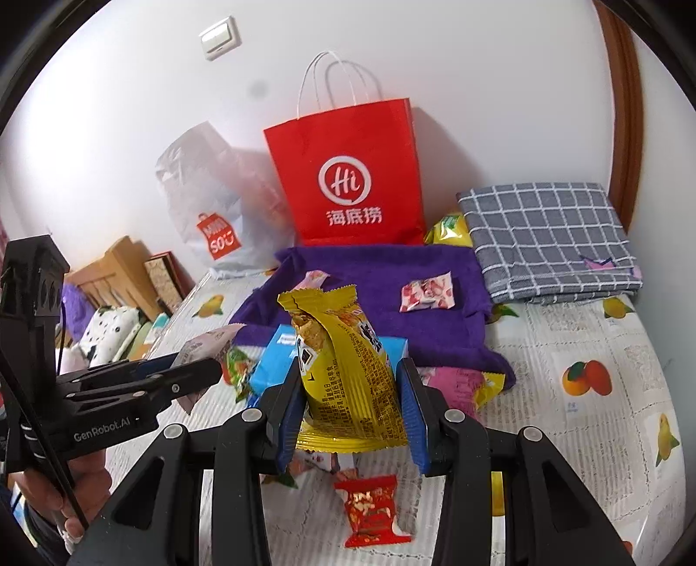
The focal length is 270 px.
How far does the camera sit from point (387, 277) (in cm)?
43.1

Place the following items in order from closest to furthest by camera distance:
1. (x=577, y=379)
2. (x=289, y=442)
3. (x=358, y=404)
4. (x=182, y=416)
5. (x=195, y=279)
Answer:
1. (x=289, y=442)
2. (x=358, y=404)
3. (x=577, y=379)
4. (x=182, y=416)
5. (x=195, y=279)

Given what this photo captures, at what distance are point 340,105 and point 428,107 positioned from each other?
6.22 inches

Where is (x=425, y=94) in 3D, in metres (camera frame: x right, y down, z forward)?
(0.125, -0.352, 0.358)

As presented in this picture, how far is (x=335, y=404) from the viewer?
0.099 meters

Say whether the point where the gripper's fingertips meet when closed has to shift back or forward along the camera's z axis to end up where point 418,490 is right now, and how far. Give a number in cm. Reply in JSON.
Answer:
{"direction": "forward", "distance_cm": 6.5}

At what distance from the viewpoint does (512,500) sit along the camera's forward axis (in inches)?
1.94

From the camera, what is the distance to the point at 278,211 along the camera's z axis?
0.484 meters

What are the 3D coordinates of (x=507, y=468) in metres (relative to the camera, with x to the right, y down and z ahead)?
(0.048, 0.053, 0.060)

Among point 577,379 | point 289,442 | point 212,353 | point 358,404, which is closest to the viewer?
point 289,442

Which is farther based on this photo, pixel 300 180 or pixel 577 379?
pixel 300 180

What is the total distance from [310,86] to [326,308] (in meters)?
0.479

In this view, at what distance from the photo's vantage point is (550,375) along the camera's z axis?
0.241m

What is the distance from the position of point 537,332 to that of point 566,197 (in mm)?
287

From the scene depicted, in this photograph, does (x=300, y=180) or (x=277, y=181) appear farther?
(x=277, y=181)

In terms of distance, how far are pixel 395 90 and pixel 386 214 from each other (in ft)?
0.774

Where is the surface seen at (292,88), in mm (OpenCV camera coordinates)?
(-115, -391, 382)

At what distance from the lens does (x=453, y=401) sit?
7.82 inches

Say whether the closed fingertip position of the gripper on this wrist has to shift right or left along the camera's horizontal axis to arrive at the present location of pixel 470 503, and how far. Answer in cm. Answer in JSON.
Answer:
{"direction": "right", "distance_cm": 2.5}

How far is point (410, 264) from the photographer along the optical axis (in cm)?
43.5

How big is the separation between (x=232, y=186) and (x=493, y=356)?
0.461 meters

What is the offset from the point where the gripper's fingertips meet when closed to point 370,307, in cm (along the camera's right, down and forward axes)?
(2.3, -2.1, 25.9)

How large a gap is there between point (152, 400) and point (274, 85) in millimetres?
537

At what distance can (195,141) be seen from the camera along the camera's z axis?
336mm

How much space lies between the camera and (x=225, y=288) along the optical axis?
0.516 metres

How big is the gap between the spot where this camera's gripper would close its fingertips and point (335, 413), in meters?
0.033
